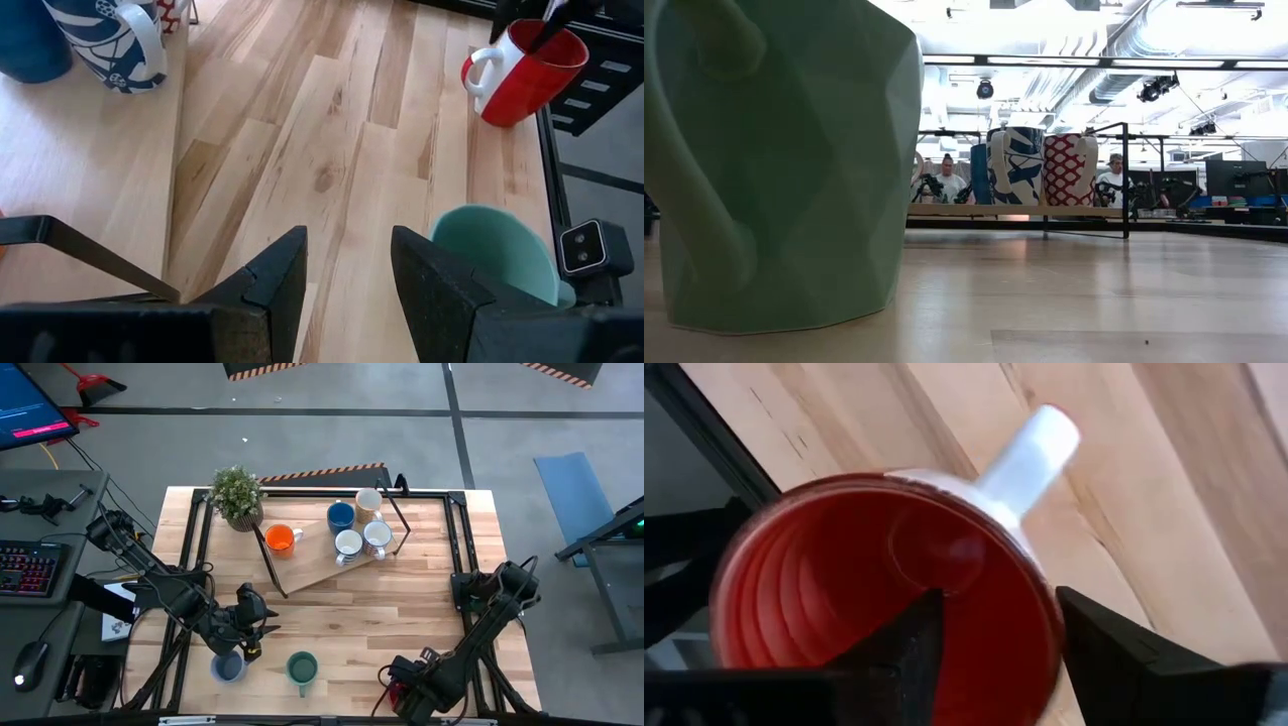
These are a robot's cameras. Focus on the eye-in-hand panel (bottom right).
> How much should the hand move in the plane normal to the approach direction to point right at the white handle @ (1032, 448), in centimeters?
Right: 0.5 centimeters, up: 4.9 centimeters.
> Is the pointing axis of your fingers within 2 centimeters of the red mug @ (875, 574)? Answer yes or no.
No.
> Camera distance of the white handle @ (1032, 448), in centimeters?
8.4 centimeters.
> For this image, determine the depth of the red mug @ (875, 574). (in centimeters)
14.3 centimeters.
